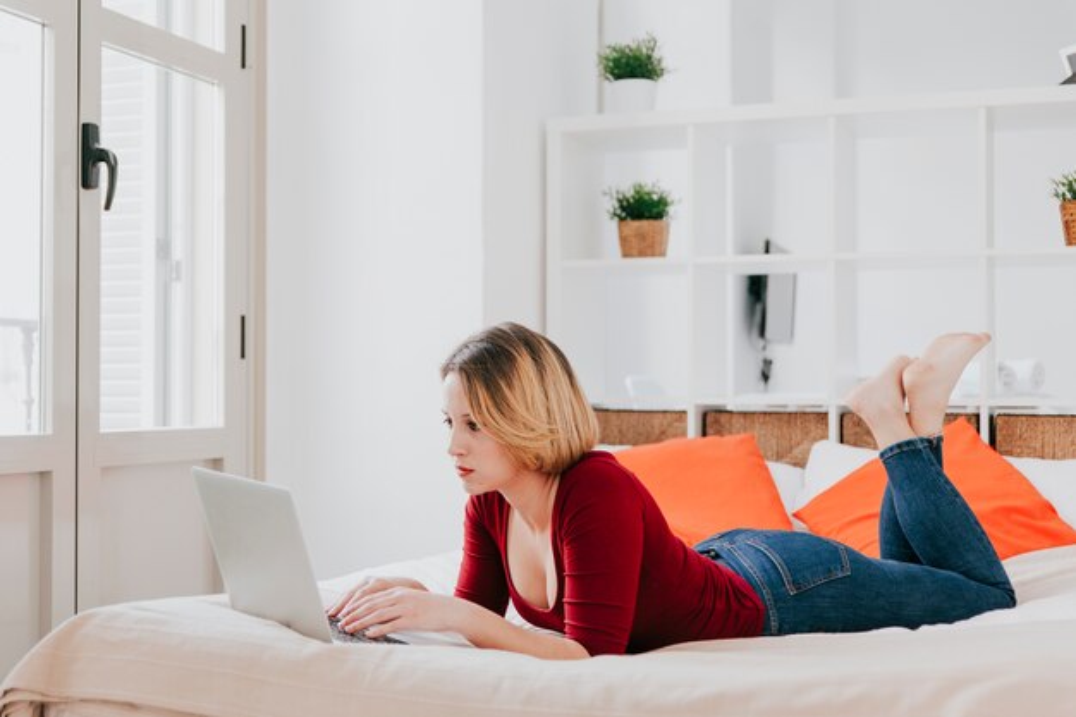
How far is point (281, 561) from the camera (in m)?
1.556
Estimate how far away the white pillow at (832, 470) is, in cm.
303.1
